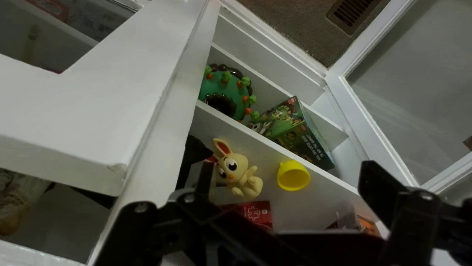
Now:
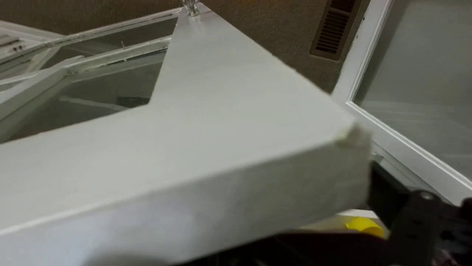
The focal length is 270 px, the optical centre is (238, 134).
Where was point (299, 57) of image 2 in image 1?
[314, 15]
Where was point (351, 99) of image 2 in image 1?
[345, 76]
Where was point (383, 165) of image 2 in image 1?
[343, 143]
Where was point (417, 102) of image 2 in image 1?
[401, 97]
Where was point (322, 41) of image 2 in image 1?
[342, 7]
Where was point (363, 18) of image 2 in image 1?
[392, 0]
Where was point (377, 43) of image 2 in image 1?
[393, 29]
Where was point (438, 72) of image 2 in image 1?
[432, 74]
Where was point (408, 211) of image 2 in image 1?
on the gripper
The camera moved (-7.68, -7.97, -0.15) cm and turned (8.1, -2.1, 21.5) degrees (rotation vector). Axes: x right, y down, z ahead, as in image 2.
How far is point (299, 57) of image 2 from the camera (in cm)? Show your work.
In image 1: (314, 15)
Lens distortion: small
Without the rotation = (314, 15) rotated by (-8.1, 2.1, -21.5) degrees = (280, 37)
Shift in y = 37 - 57 = -20 px
Pixels from centre = 37 - 134 = -97 px
Depth = (focal length × move down - pixels from centre × move ahead) / shift = (270 × (-7.97) - (-97) × (-0.15)) / (-20) = (-2151.9 - 14.55) / (-20) = -2166.45 / (-20) = 108.3 cm
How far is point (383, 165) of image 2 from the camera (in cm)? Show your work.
In image 1: (343, 143)
Lens distortion: small
Without the rotation = (343, 143) rotated by (-8.1, 2.1, -21.5) degrees = (358, 139)
Shift in y = 139 - 165 = -26 px
Pixels from centre = 139 - 134 = 5 px
Depth = (focal length × move down - pixels from centre × move ahead) / shift = (270 × (-7.97) - 5 × (-0.15)) / (-26) = (-2151.9 - (-0.75)) / (-26) = -2151.15 / (-26) = 82.7 cm
